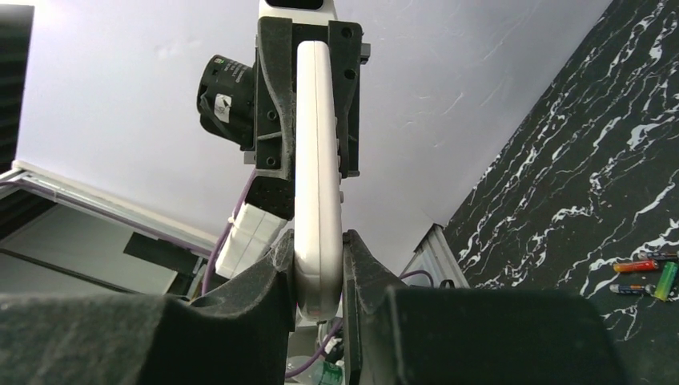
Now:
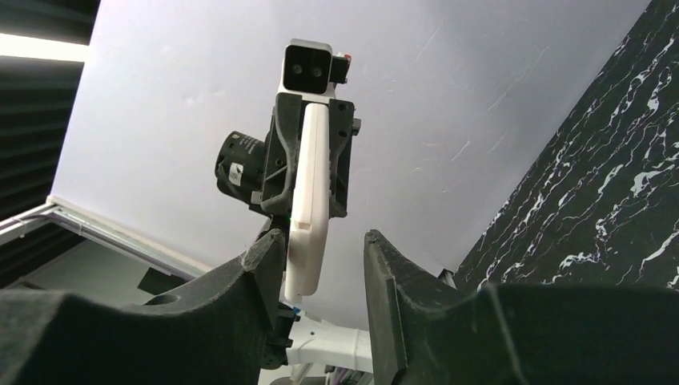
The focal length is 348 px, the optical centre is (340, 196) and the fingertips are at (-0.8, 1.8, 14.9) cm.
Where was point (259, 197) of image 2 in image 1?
[252, 157]
